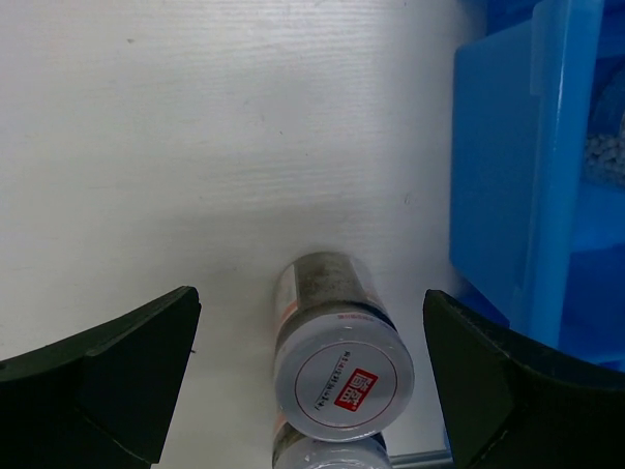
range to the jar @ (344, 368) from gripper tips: 41 millimeters
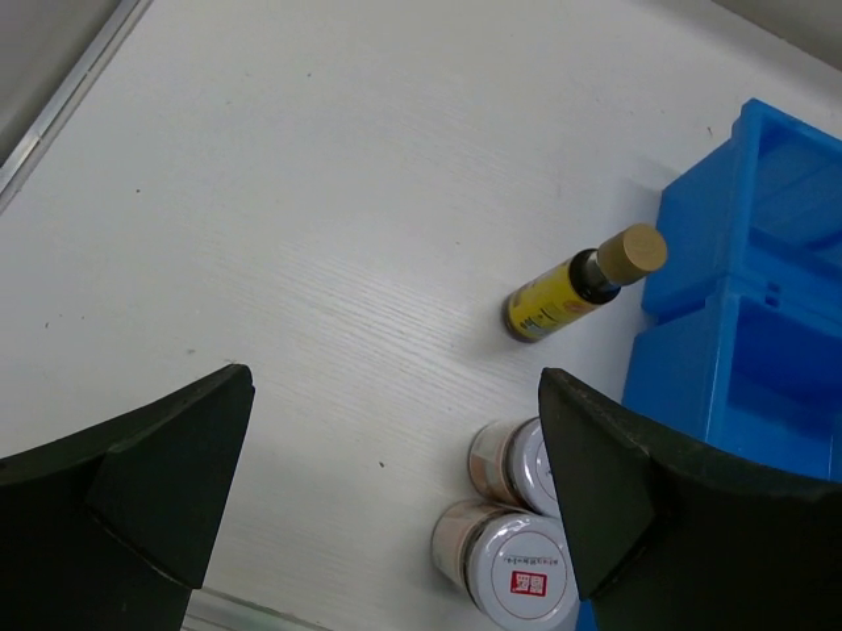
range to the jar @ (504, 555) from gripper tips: 177 millimeters
